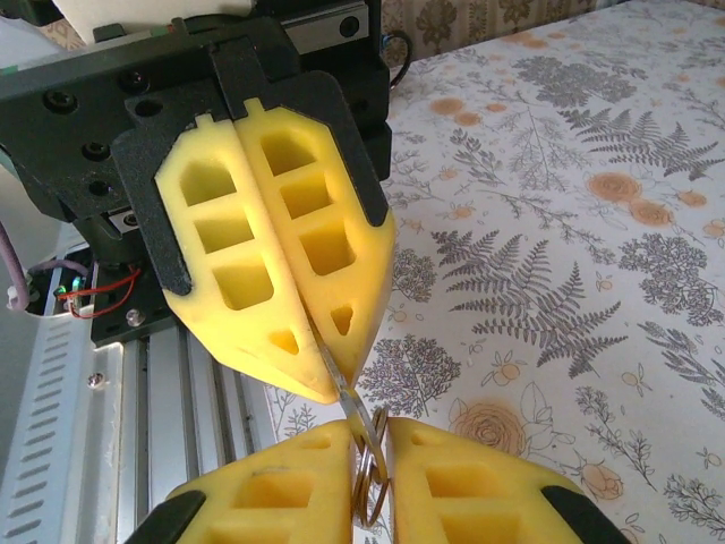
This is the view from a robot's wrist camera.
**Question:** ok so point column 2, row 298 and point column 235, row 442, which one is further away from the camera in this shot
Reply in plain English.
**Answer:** I think point column 2, row 298.

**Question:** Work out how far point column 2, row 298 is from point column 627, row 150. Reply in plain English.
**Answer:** Estimated: 0.576 m.

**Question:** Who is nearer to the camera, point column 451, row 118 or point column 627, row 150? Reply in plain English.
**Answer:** Point column 627, row 150, I think.

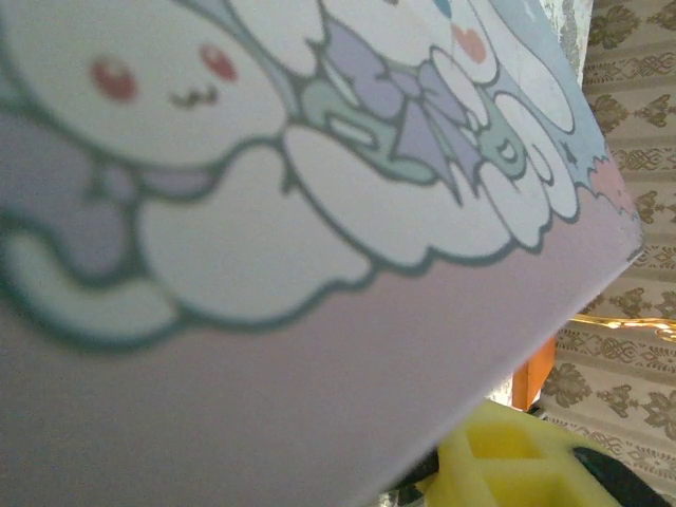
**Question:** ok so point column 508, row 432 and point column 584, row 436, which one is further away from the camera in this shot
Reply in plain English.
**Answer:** I think point column 584, row 436.

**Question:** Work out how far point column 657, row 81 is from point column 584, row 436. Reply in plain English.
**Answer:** Estimated: 0.535 m.

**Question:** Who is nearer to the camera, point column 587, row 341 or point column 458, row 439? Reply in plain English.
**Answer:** Point column 458, row 439, I think.

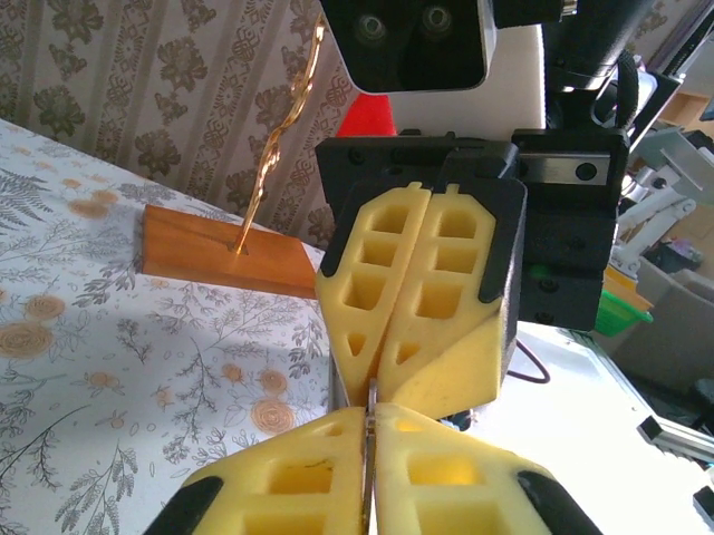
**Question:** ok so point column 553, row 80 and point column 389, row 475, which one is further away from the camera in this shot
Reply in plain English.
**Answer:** I think point column 553, row 80.

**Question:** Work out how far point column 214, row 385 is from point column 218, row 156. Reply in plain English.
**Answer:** Estimated: 0.408 m.

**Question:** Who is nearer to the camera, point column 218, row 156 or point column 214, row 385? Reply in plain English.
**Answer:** Point column 214, row 385, I think.

